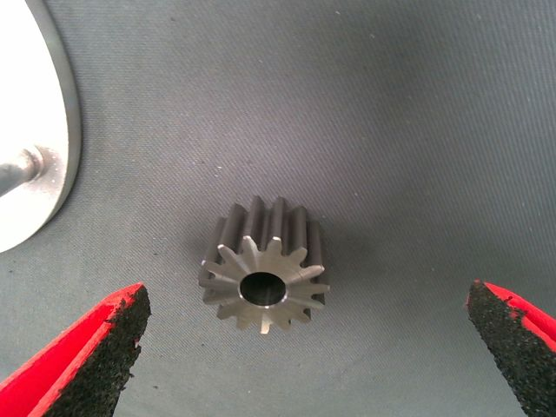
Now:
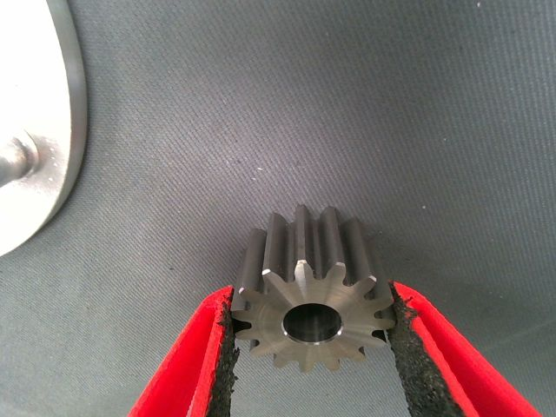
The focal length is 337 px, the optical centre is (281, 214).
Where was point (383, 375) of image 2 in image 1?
[344, 345]
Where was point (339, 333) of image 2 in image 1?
[285, 297]
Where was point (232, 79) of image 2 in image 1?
[191, 98]
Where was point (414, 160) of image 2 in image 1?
[342, 156]
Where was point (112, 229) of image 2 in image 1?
[105, 222]
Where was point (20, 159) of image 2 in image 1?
[29, 165]
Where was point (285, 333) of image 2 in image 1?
[241, 296]
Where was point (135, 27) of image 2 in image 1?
[115, 61]
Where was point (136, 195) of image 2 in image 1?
[123, 193]
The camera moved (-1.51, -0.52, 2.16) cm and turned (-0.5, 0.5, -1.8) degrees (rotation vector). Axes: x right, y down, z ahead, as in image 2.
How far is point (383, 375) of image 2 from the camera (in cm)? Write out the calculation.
Same point in image 1: (344, 345)
Lens distortion: small
Corrected for the turn = (344, 345) rotated by (0.5, -0.5, 1.8) degrees = (337, 343)
Shift in x = 337 - 383 = -46 px
Pixels from centre = 337 - 281 = 56 px
Depth = (focal length * move right - pixels from centre * move ahead) / shift = (337 * (-1.51) - 56 * 2.16) / (-46) = (-508.87 - 120.96) / (-46) = -629.83 / (-46) = 13.7 cm
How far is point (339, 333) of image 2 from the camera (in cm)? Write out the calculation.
Same point in image 1: (285, 297)
Lens distortion: small
Corrected for the turn = (285, 297) rotated by (0.5, -0.5, 1.8) degrees = (279, 294)
Shift in x = 279 - 339 = -60 px
Pixels from centre = 279 - 281 = -2 px
Depth = (focal length * move right - pixels from centre * move ahead) / shift = (337 * (-1.51) - (-2) * 2.16) / (-60) = (-508.87 - (-4.32)) / (-60) = -504.55 / (-60) = 8.4 cm
